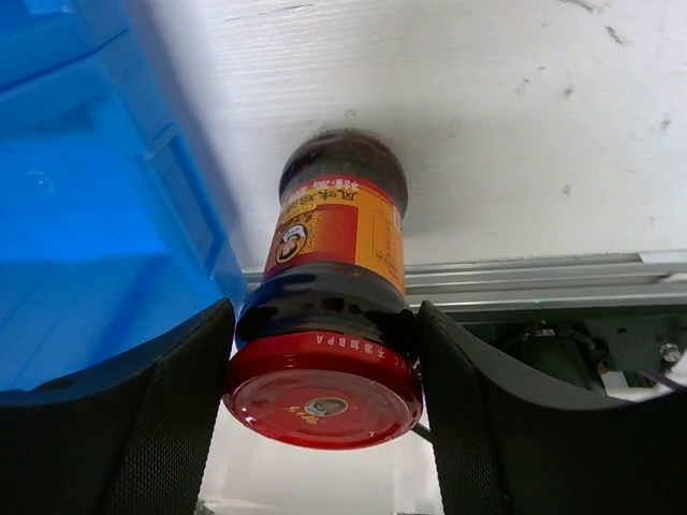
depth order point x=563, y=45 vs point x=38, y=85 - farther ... point x=563, y=45
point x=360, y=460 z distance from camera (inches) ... 21.0
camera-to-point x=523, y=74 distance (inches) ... 7.3
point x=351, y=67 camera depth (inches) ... 7.4
